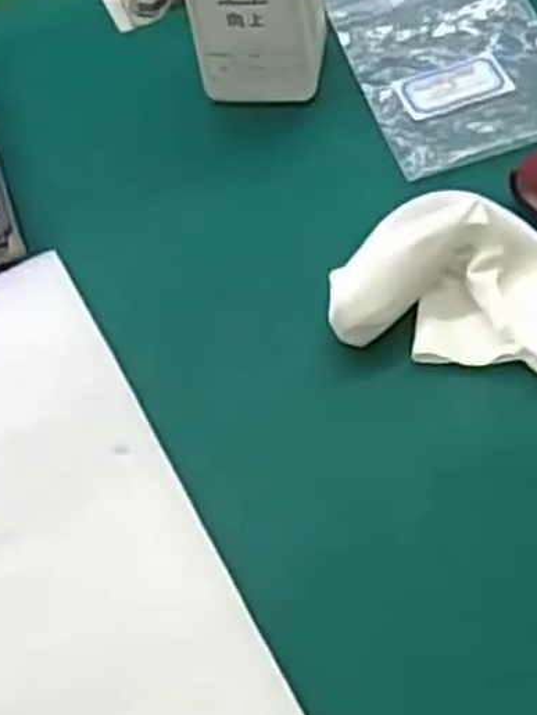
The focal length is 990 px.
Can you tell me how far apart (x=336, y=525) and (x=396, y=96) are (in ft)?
0.711

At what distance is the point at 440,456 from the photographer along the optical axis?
359 mm

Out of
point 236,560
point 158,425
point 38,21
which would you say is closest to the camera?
point 236,560

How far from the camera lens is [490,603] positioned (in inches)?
12.85

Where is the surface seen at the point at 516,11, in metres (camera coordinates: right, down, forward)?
(0.121, -0.166, 0.480)

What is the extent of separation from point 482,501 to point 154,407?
0.129 metres

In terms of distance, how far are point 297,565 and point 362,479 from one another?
41 millimetres

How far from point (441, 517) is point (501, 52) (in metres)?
0.241

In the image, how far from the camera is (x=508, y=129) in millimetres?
440

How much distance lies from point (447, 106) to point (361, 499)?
20.3 cm

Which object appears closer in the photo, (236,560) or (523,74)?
(236,560)

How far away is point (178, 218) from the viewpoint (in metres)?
0.446

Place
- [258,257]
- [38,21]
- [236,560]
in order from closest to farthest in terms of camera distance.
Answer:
[236,560], [258,257], [38,21]

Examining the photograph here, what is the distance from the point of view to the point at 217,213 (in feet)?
1.466

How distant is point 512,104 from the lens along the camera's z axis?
449mm

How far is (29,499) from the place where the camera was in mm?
366

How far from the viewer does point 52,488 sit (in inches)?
14.44

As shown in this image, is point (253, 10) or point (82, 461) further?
point (253, 10)

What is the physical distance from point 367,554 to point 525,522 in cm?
5.8

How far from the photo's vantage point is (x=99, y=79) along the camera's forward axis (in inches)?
19.70

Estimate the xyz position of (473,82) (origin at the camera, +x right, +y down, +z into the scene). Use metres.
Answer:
(0.096, -0.127, 0.463)

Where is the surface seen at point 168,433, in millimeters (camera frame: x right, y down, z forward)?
(-37, 29, 375)
